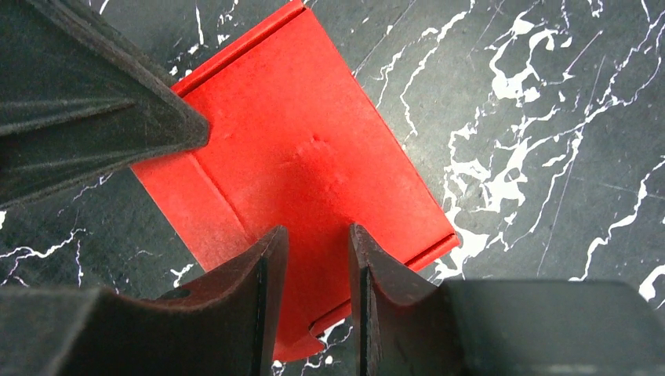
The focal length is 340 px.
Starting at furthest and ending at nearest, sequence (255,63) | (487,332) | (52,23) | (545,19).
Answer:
(545,19) > (255,63) > (52,23) > (487,332)

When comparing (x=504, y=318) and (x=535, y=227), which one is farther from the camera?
(x=535, y=227)

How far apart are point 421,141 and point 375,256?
9.0cm

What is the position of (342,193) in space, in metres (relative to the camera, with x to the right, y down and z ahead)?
(0.004, 0.001, 0.150)

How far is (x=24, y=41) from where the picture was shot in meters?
0.088

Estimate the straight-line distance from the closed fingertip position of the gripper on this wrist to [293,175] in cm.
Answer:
2.6

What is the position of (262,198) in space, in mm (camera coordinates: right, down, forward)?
(-32, 3, 152)

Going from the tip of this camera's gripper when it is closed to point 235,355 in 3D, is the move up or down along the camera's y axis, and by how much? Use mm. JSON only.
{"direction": "down", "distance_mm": 17}

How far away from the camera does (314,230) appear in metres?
0.152

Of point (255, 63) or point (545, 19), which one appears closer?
point (255, 63)

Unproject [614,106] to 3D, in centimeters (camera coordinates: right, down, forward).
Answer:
(14.3, -4.3, 17.1)

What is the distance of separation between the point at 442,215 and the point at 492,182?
1.74 inches

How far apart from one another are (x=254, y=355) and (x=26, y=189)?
84 millimetres

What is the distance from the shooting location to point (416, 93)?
6.72 inches

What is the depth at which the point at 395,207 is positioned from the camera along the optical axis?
150mm

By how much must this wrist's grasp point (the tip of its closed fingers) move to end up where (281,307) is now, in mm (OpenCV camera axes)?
(-15, 35, 5)

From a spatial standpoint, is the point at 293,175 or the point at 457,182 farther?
the point at 457,182

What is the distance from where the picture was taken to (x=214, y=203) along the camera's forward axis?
0.498 ft

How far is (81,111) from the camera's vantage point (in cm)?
10.2

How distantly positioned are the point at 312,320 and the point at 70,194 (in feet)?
0.464

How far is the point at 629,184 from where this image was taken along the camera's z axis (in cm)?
17.4

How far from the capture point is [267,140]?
150 millimetres

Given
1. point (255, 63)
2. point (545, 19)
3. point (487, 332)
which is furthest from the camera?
point (545, 19)

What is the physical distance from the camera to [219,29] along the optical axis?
16.8cm

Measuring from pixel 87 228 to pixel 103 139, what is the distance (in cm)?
8.8

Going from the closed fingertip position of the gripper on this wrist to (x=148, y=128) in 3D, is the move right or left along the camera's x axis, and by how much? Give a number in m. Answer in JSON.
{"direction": "left", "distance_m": 0.060}

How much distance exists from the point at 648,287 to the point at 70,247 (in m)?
0.306
